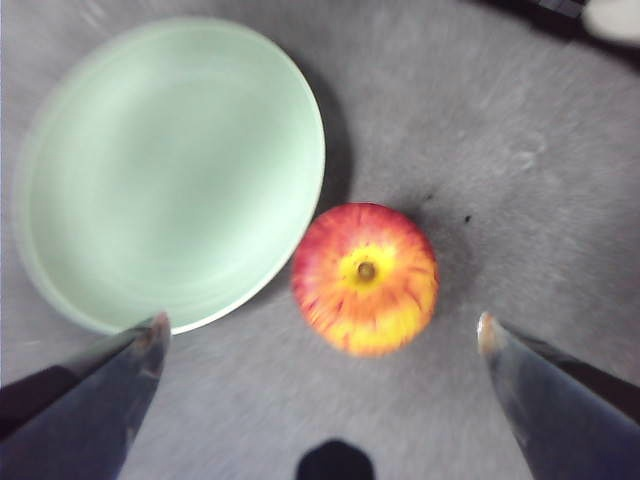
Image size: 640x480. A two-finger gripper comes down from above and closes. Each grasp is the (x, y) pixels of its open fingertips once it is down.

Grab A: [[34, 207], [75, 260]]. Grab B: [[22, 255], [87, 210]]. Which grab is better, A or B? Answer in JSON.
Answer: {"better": "B", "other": "finger_hits_object"}

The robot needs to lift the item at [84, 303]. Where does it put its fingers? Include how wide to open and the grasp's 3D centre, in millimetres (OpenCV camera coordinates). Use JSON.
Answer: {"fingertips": [[20, 281], [96, 218]], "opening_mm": 66, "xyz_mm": [-177, 7, 298]}

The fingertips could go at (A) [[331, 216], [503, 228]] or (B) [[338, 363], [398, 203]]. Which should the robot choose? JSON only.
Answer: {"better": "B", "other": "slips"}

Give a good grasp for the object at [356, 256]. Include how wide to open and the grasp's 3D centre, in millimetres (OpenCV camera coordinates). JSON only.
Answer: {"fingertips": [[304, 341], [435, 221]], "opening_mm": 87, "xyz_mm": [20, 21, 221]}

